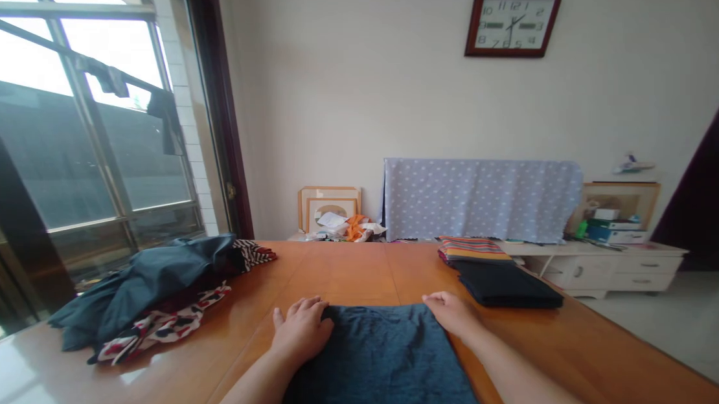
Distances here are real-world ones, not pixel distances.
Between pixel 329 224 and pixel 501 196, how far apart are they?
124.8cm

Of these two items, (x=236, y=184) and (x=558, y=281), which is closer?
(x=236, y=184)

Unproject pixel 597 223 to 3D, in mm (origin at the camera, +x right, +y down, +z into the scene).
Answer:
(1941, 239, 1672)

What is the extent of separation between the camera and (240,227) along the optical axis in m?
1.494

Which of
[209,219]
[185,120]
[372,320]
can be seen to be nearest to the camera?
[372,320]

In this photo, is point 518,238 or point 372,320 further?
point 518,238

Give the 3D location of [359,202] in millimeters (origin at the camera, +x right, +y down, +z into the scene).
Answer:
(2, 8, 1628)

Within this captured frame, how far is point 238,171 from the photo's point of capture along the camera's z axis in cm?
137.2

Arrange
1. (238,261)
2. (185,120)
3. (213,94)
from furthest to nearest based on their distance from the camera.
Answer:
1. (185,120)
2. (213,94)
3. (238,261)

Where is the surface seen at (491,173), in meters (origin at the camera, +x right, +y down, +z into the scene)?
(0.883, -0.250, 1.392)

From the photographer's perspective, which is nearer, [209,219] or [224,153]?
[224,153]

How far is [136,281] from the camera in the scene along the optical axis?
453 mm

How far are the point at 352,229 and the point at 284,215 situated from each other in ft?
2.006

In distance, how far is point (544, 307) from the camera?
47.4 cm

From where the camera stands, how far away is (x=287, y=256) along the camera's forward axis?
0.741 meters

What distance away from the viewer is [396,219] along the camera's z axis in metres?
1.421

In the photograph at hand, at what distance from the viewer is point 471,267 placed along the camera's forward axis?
582 mm

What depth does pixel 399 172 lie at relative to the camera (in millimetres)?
1319

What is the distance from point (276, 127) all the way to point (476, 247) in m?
1.517

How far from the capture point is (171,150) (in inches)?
87.53

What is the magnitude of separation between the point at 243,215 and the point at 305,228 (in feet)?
1.531

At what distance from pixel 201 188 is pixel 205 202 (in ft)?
0.428

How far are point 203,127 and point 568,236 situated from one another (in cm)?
283.5
